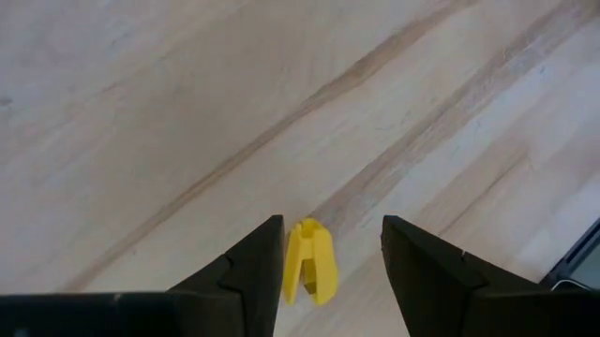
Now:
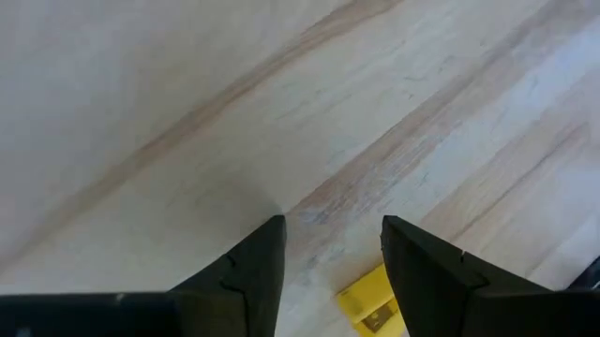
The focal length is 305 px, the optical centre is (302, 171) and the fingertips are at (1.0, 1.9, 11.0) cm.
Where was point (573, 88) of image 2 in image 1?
[512, 126]
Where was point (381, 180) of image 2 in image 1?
[363, 203]
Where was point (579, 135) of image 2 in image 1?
[524, 162]
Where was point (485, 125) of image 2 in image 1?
[443, 158]
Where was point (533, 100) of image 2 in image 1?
[479, 138]
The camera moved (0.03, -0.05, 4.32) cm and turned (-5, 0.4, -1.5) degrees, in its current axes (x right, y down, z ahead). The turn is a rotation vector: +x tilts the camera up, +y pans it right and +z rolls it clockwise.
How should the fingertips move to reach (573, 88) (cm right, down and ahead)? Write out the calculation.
In image 1: (512, 126)
Lens distortion: small
Without the rotation = (512, 126) rotated by (5, -0.4, 1.5) degrees = (514, 104)
Shift in x = 514 - 573 = -59 px
Pixels from centre = 514 - 302 = 212 px
Depth = (focal length × move right - pixels from centre × move ahead) / shift = (305 × 0.03 - 212 × 4.32) / (-59) = (9.15 - 915.84) / (-59) = -906.69 / (-59) = 15.4 cm
Right of the camera ≈ 13.9 cm
Down from the camera ≈ -4.3 cm
Offset = (right, down, depth) - fingertips = (13.9, -4.3, 15.4) - (1.0, 1.9, 11.0) = (12.9, -6.2, 4.4) cm
Between the fingers? no
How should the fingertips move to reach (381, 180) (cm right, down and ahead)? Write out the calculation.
In image 1: (363, 203)
Lens distortion: small
Without the rotation = (363, 203) rotated by (5, -0.4, 1.5) degrees = (360, 178)
Shift in x = 360 - 381 = -21 px
Pixels from centre = 360 - 302 = 58 px
Depth = (focal length × move right - pixels from centre × move ahead) / shift = (305 × 0.03 - 58 × 4.32) / (-21) = (9.15 - 250.56) / (-21) = -241.41 / (-21) = 11.5 cm
Right of the camera = (x - centre x) × depth / focal length = (381 - 302) × 11.5 / 305 = 3.0 cm
Down from the camera = (y - centre y) × depth / focal length = (180 - 171) × 11.5 / 305 = 0.3 cm
Offset = (right, down, depth) - fingertips = (3.0, 0.3, 11.5) - (1.0, 1.9, 11.0) = (2.0, -1.6, 0.5) cm
Between the fingers? maybe
